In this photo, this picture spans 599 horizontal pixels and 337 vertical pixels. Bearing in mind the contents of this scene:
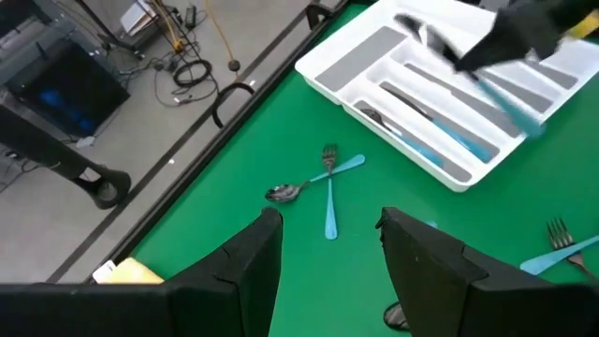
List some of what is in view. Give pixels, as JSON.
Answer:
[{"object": "knife", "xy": [506, 106]}]

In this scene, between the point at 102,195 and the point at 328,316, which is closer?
the point at 328,316

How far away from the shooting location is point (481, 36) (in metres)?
0.538

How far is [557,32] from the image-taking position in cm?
25.2

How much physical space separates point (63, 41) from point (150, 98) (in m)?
0.595

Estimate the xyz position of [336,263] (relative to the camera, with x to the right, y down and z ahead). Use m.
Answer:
(0.047, 0.126, 0.416)

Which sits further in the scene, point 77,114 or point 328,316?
point 77,114

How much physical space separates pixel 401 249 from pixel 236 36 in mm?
2598

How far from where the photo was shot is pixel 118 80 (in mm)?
2408

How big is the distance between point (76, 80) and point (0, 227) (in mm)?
1081

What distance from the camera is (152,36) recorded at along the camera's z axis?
102.53 inches

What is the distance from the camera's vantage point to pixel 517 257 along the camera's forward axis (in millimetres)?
361

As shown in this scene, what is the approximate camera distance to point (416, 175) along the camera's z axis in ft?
1.485

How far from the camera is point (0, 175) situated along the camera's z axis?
2242 millimetres

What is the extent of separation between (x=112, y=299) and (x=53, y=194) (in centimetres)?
256.0

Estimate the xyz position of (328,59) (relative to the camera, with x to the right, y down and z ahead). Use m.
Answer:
(0.052, -0.225, 0.607)

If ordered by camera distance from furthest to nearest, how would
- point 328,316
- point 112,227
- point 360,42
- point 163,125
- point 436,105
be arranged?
point 163,125, point 112,227, point 360,42, point 436,105, point 328,316

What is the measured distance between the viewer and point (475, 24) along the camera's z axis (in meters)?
0.538
